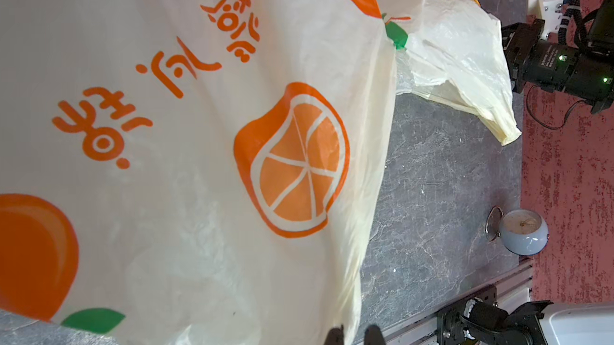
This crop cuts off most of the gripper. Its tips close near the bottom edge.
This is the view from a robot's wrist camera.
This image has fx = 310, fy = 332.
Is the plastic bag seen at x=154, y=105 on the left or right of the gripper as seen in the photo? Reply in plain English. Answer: With respect to the fingers, the plastic bag seen at x=154, y=105 is located on the left.
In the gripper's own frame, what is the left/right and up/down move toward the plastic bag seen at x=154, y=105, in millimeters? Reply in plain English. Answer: The sideways and vertical offset from the gripper's axis to the plastic bag seen at x=154, y=105 is 87 mm left and 48 mm up.
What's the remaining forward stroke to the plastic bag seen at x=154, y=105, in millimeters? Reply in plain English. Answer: In the pointing direction, the distance still to close between the jaws and the plastic bag seen at x=154, y=105 is 71 mm.
